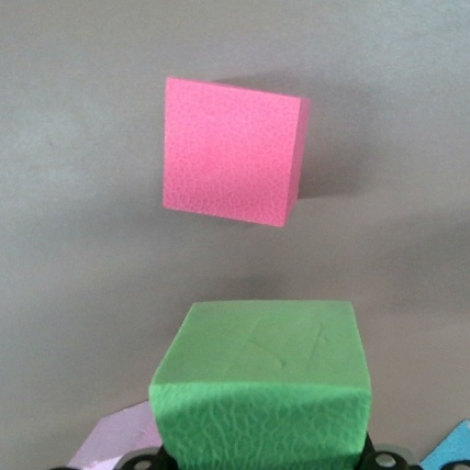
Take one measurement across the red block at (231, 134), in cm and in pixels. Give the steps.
Actual size ≈ 5.7 cm
Edge pixels: (219, 216), (239, 88)
Apparent size = √((239 − 219)² + (216 − 88)²) = 130 px
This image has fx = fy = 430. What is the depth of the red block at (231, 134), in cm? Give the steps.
Distance = focal length × actual size / apparent size = 430 × 5.7 / 130 = 18.9 cm
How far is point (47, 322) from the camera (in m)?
0.304
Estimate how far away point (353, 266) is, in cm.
26.9
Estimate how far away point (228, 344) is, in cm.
12.5
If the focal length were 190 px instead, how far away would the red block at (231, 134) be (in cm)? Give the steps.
Distance = focal length × actual size / apparent size = 190 × 5.7 / 130 = 8.3 cm
